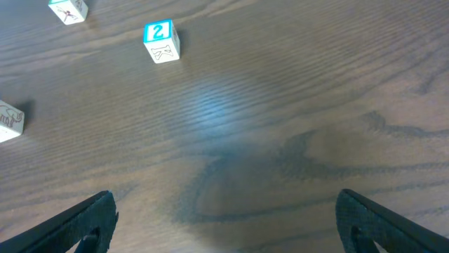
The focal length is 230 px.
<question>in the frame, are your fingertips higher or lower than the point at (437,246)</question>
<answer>The fingertips are higher in the frame.</answer>
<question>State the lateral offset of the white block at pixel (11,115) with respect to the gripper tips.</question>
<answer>That's 21.6cm to the left.</answer>
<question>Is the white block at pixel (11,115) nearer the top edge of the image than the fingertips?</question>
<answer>Yes.</answer>
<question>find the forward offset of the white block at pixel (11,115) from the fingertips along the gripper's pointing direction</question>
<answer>14.0cm or so.</answer>
